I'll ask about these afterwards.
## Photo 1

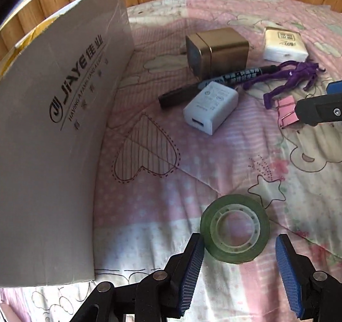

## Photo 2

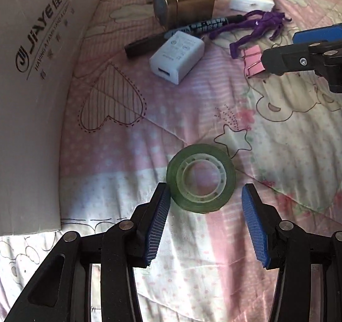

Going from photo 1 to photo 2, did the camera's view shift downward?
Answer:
yes
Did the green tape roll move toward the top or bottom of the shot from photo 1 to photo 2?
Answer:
top
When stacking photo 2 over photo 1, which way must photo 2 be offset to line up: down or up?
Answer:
down
